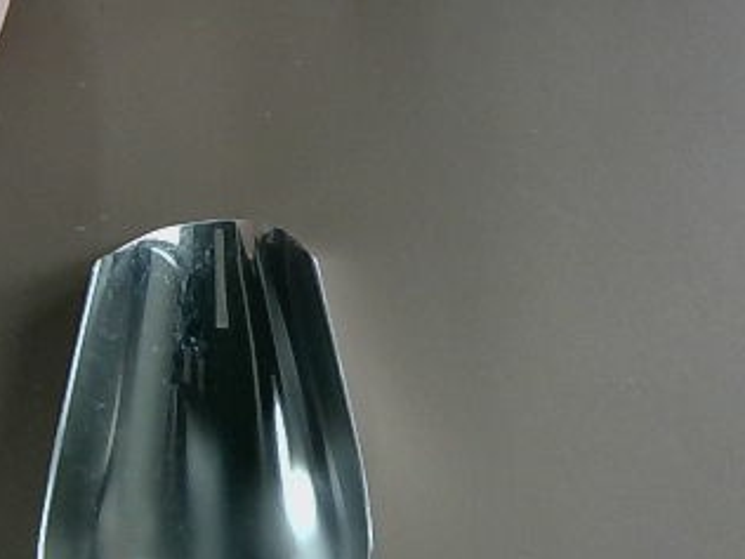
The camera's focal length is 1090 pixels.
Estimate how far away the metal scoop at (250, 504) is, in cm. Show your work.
True size ≈ 9.5 cm
Edges: (45, 504), (368, 504)
Size in the image = 368 - 45 = 323 px
Depth = focal length · true size / size in the image = 1090 · 9.5 / 323 = 32.1 cm
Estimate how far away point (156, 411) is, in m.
0.329
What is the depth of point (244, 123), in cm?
35.3
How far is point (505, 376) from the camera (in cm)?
34.8
